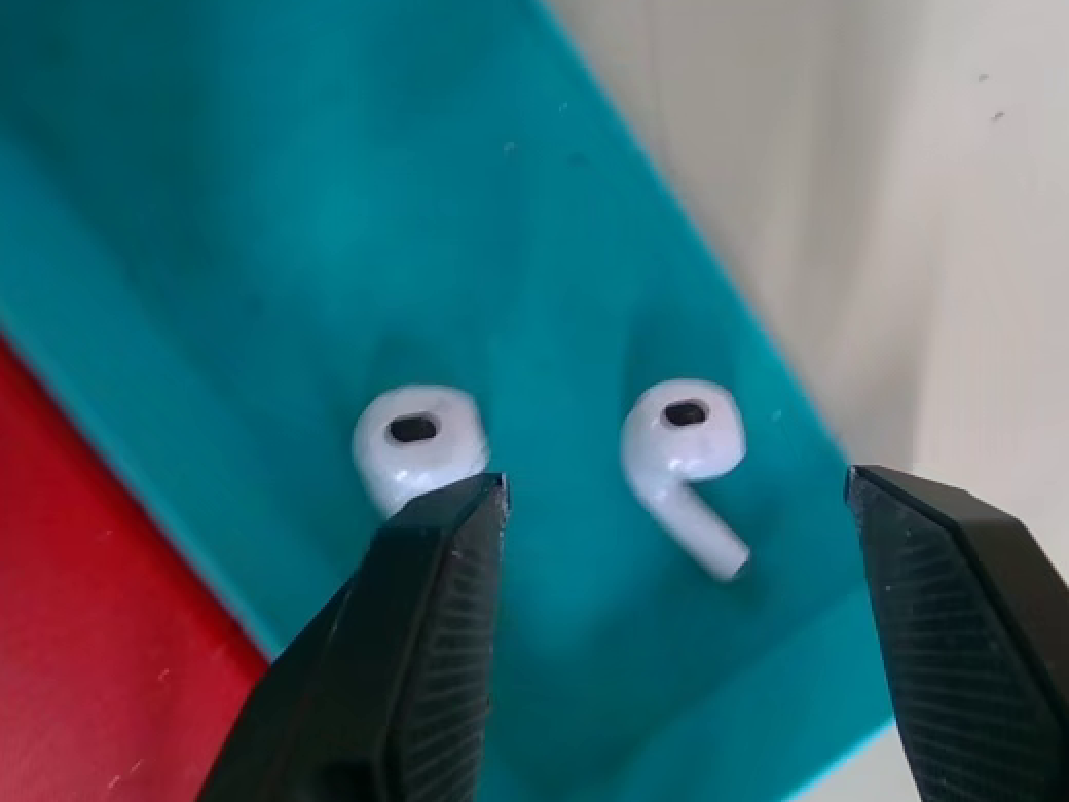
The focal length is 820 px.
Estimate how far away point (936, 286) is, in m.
0.157
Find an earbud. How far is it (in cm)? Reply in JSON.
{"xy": [683, 439], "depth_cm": 13.0}
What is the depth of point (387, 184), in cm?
13.6
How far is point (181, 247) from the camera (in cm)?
14.0
